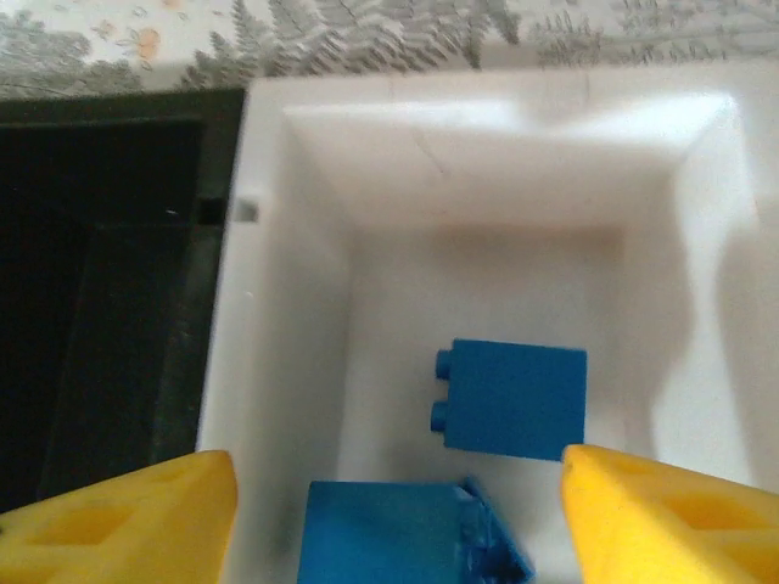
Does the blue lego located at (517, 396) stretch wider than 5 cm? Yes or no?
No.
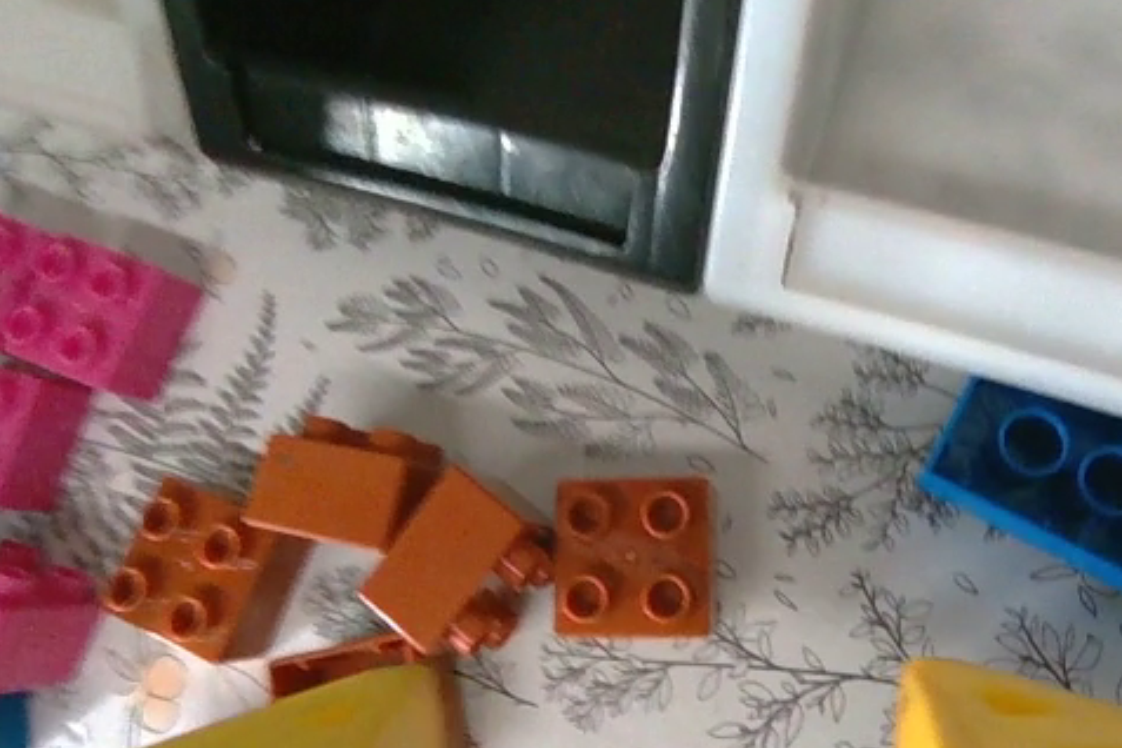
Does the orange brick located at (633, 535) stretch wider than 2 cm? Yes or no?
Yes.
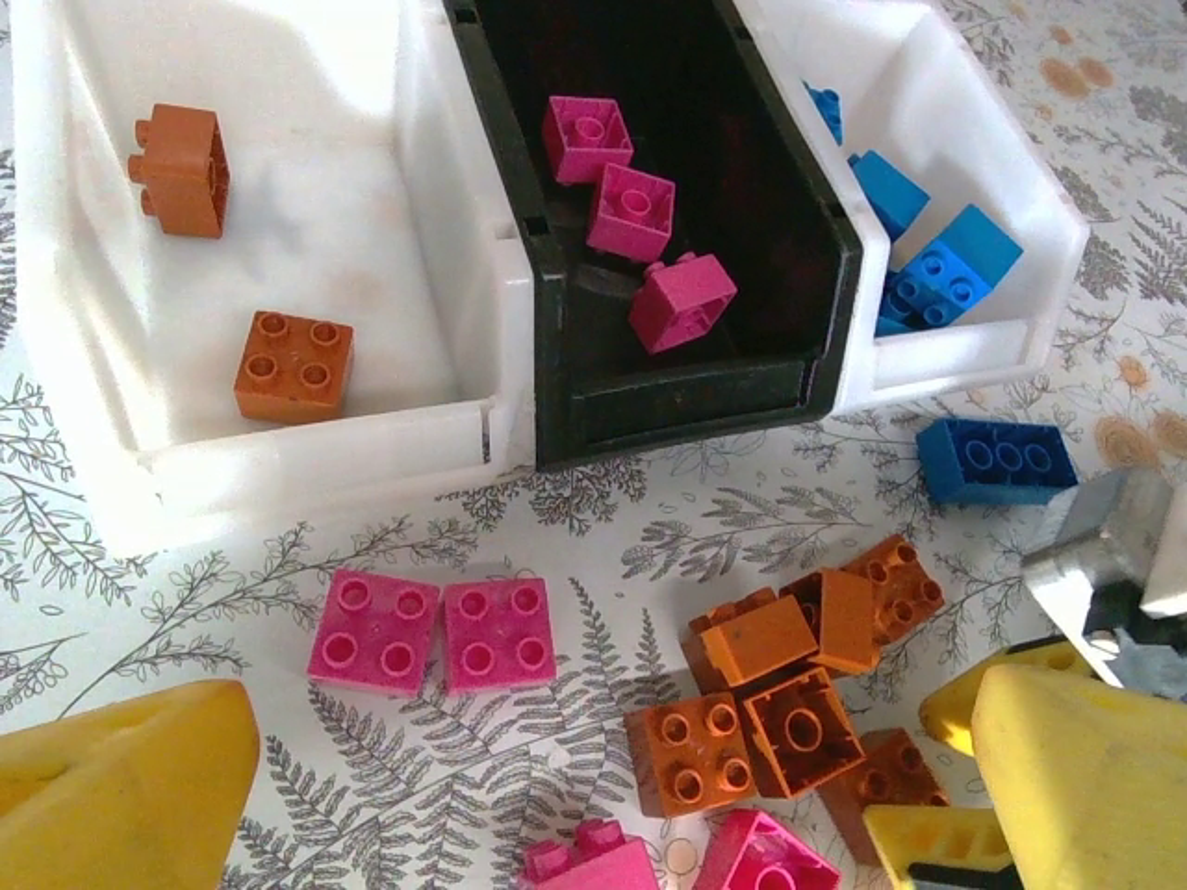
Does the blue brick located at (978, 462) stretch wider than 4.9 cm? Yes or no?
No.
